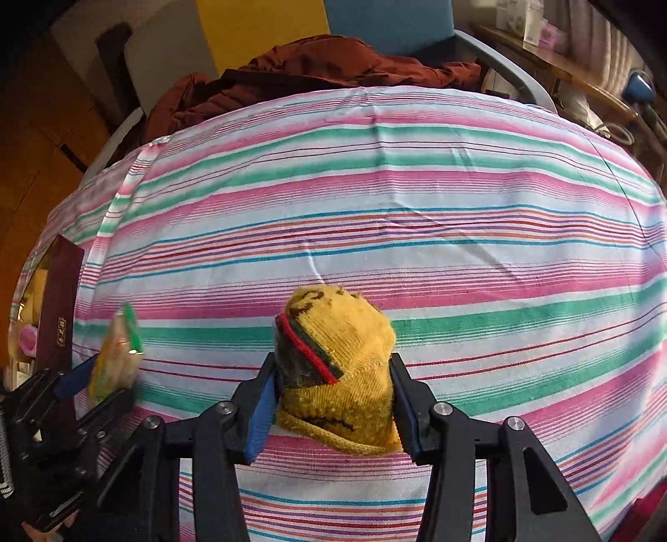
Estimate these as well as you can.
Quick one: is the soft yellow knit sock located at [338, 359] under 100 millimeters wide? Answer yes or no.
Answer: Yes.
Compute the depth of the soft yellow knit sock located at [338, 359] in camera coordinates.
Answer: Approx. 91 millimeters.
